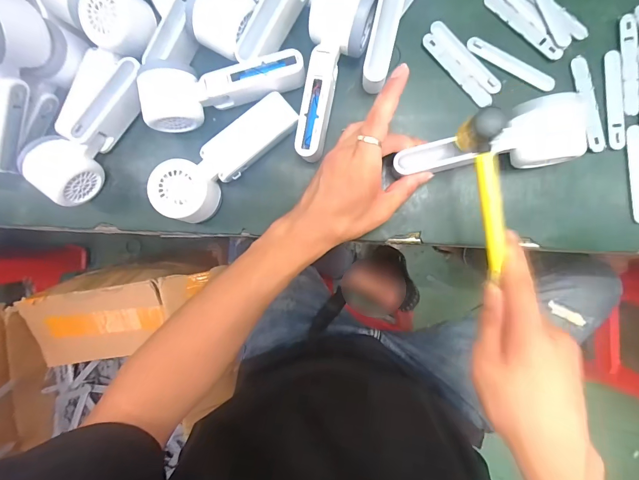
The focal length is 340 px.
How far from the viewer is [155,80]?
12.92 inches

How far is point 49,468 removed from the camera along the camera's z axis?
24.5 cm

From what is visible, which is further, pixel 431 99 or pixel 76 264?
pixel 76 264

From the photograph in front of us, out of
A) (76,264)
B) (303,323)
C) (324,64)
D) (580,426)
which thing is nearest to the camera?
(580,426)

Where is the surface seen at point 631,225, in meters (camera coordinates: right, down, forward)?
(0.308, -0.014, 0.332)

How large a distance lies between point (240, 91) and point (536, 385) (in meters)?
0.360

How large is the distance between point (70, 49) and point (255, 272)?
295 millimetres

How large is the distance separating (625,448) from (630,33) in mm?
1250

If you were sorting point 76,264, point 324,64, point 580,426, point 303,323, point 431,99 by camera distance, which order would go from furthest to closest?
point 76,264
point 303,323
point 431,99
point 324,64
point 580,426

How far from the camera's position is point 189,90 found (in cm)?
33.2

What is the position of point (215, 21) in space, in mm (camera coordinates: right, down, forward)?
(-103, -218, 335)

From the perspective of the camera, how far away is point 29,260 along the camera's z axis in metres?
0.882

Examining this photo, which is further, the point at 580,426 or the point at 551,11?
the point at 551,11

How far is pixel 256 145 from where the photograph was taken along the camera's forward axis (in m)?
0.346

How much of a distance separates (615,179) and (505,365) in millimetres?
239

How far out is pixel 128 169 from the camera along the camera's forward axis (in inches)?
15.45

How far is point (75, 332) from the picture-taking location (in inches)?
25.61

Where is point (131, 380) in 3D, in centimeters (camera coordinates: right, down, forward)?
(-16.3, 12.1, 29.1)

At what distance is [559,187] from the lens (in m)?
0.339

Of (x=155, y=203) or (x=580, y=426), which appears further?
(x=155, y=203)

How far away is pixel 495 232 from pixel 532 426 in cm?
14.4

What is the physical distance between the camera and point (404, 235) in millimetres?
356

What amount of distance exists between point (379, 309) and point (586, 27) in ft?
2.222
